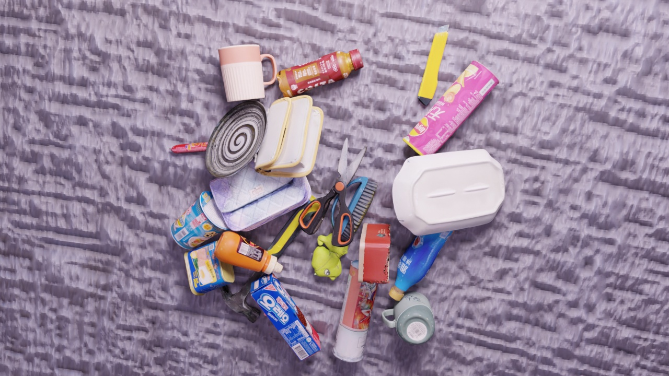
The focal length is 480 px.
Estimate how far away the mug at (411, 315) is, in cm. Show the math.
Edge pixels: (400, 300), (429, 339)
Real size across the view ≈ 10.5 cm
Apparent size = √((429 - 400)² + (339 - 300)²) = 49 px
Depth = focal length · real size / apparent size = 480 · 10.5 / 49 = 102.9 cm
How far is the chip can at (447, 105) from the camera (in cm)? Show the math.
Edge pixels: (488, 69), (415, 151)
Real size across the view ≈ 22.2 cm
Apparent size = √((488 - 415)² + (151 - 69)²) = 110 px
Depth = focal length · real size / apparent size = 480 · 22.2 / 110 = 96.9 cm
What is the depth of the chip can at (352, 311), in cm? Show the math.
Edge pixels: (357, 261), (337, 358)
Real size across the view ≈ 22.0 cm
Apparent size = √((357 - 337)² + (358 - 261)²) = 99 px
Depth = focal length · real size / apparent size = 480 · 22.0 / 99 = 106.7 cm
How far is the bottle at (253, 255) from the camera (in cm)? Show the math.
Edge pixels: (215, 245), (283, 266)
Real size across the view ≈ 15.1 cm
Apparent size = √((283 - 215)² + (266 - 245)²) = 71 px
Depth = focal length · real size / apparent size = 480 · 15.1 / 71 = 102.1 cm
